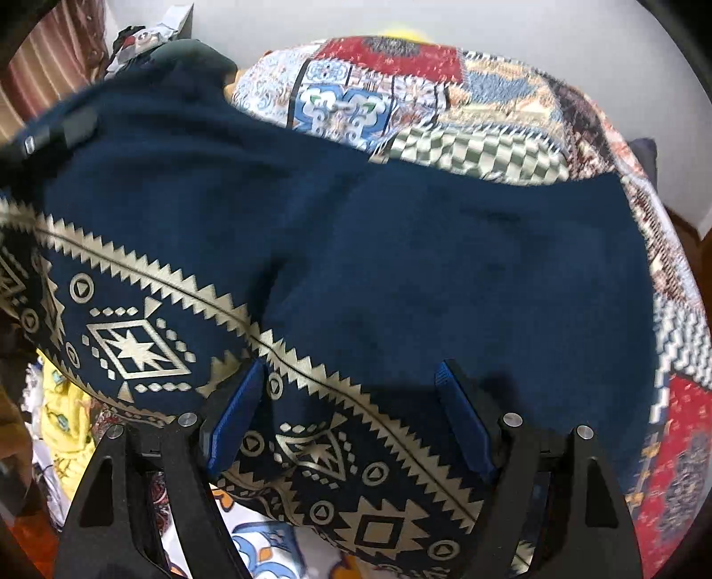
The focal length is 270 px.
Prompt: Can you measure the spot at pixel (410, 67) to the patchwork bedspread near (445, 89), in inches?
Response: approx. 3.1 in

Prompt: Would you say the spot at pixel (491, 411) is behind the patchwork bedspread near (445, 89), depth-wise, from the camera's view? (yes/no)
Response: no

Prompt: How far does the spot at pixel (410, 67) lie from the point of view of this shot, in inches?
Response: approx. 12.9 in

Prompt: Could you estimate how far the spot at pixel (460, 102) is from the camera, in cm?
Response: approx. 29.2 cm

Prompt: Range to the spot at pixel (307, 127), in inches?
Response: approx. 12.8 in

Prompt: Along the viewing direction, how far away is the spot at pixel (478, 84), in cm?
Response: approx. 29.6 cm

